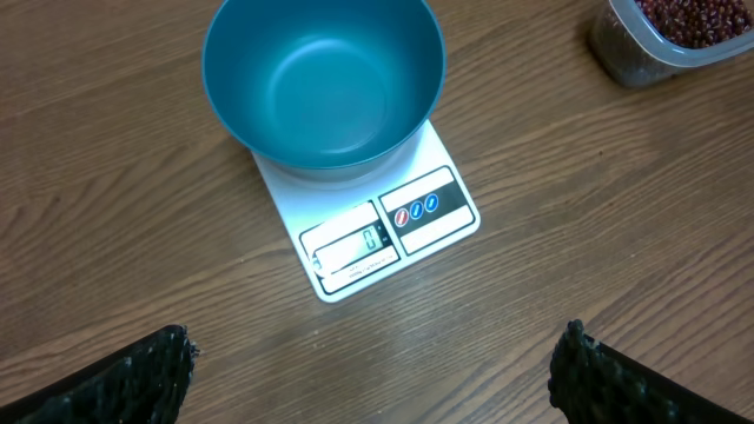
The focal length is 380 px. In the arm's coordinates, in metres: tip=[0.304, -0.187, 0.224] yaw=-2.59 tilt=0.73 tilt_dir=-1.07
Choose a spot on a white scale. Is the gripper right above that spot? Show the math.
White scale: pixel (370, 223)
Where the gripper would land: (364, 328)
Offset right in the image: about 0.003 m
Offset up in the image: about 0.085 m
Image right, in the arm's axes = (cos(yaw), sin(yaw)) = (cos(-2.59), sin(-2.59)) = (-0.852, -0.524)
Image up, in the arm's axes = (-sin(yaw), cos(yaw)) = (0.524, -0.852)
Move = offset right * image right + offset up * image up = 0.003 * (-0.852, -0.524) + 0.085 * (0.524, -0.852) = (0.042, -0.074) m
New position = tip + move = (0.304, -0.187) + (0.042, -0.074) = (0.346, -0.261) m
Length of the move = sqrt(0.042^2 + (-0.074)^2) = 0.085 m
Lined up (within 0.02 m)? 0.085 >= 0.02, so no
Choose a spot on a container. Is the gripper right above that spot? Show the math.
Container: pixel (642, 59)
Where the gripper would land: (364, 328)
Offset right in the image: about 0.243 m
Offset up in the image: about 0.231 m
Image right, in the arm's axes = (cos(yaw), sin(yaw)) = (cos(-2.59), sin(-2.59)) = (-0.852, -0.524)
Image up, in the arm's axes = (-sin(yaw), cos(yaw)) = (0.524, -0.852)
Move = offset right * image right + offset up * image up = 0.243 * (-0.852, -0.524) + 0.231 * (0.524, -0.852) = (-0.086, -0.324) m
New position = tip + move = (0.304, -0.187) + (-0.086, -0.324) = (0.218, -0.511) m
Length of the move = sqrt((-0.086)^2 + (-0.324)^2) = 0.335 m
Lined up (within 0.02 m)? 0.335 >= 0.02, so no
